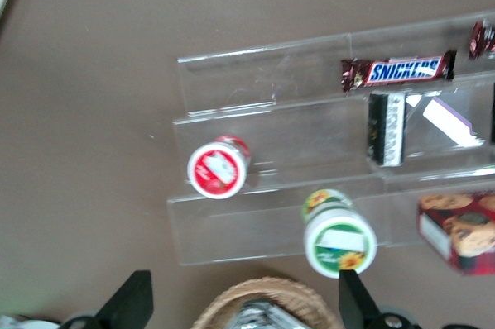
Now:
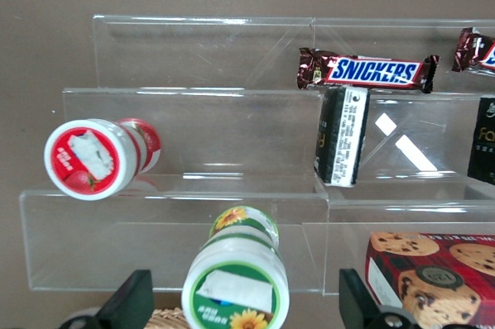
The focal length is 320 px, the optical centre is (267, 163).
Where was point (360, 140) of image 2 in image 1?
[403, 131]
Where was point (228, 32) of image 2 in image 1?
[280, 55]
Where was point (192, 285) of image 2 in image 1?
[313, 241]
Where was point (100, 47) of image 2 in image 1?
[181, 82]
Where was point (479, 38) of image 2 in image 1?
[489, 30]
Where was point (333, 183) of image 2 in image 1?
[385, 164]
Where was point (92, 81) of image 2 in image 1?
[178, 109]
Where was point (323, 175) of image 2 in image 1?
[377, 160]
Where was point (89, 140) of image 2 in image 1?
[217, 158]
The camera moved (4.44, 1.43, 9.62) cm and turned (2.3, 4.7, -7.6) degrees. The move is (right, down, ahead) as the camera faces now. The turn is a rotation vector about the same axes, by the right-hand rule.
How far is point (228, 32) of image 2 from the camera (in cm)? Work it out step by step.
Same point in image 1: (280, 55)
Lens distortion: small
With the camera's turn undone = (280, 55) rotated by (-2.3, -4.7, 7.6) degrees = (267, 70)
Shift in x = 267 - 228 = 39 px
Pixels from centre = 267 - 267 = 0 px
Depth = (focal length * move right - pixels from centre * move ahead) / shift = (320 * 4.44 - 0 * 9.62) / 39 = (1420.8 - 0) / 39 = 1420.8 / 39 = 36.4 cm
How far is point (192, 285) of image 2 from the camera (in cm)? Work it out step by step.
Same point in image 1: (313, 241)
Lens distortion: small
With the camera's turn undone = (313, 241) rotated by (-2.3, -4.7, 7.6) degrees = (275, 258)
Shift in x = 275 - 192 = 83 px
Pixels from centre = 275 - 267 = 8 px
Depth = (focal length * move right - pixels from centre * move ahead) / shift = (320 * 4.44 - 8 * 9.62) / 83 = (1420.8 - 76.96) / 83 = 1343.84 / 83 = 16.2 cm
